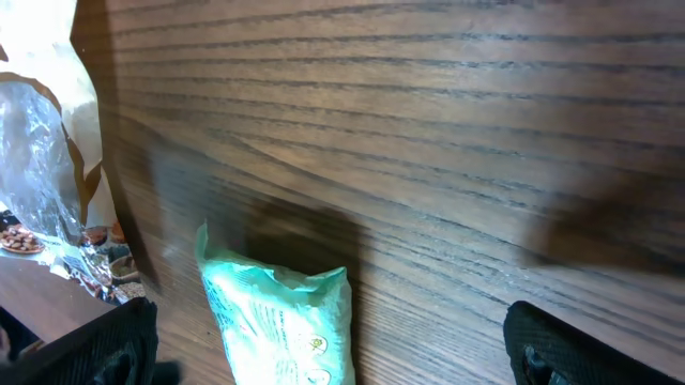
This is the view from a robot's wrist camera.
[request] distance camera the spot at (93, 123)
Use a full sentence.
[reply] Measured from the camera, the spot at (93, 123) is 0.172 m away.
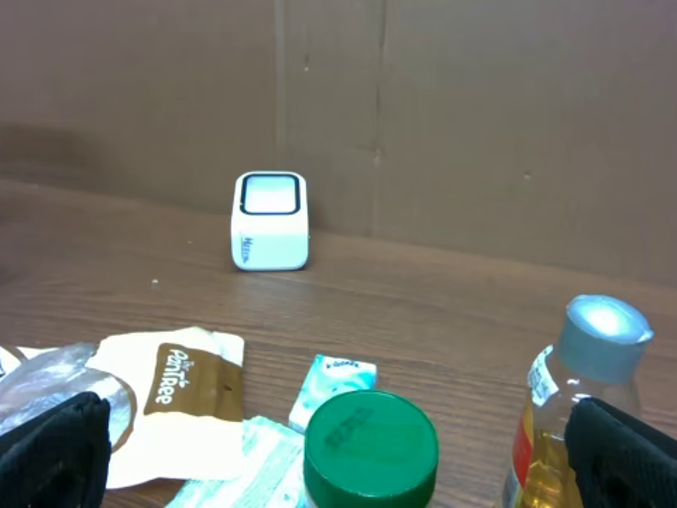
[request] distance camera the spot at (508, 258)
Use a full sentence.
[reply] Measured from the camera, the spot at (508, 258) is 0.598 m away.
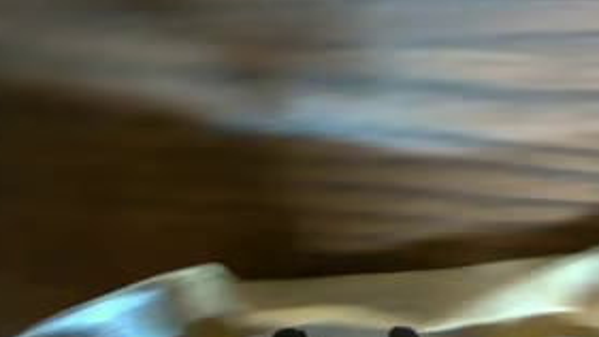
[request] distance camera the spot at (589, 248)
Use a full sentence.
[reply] Measured from the camera, the spot at (589, 248) is 0.138 m away.
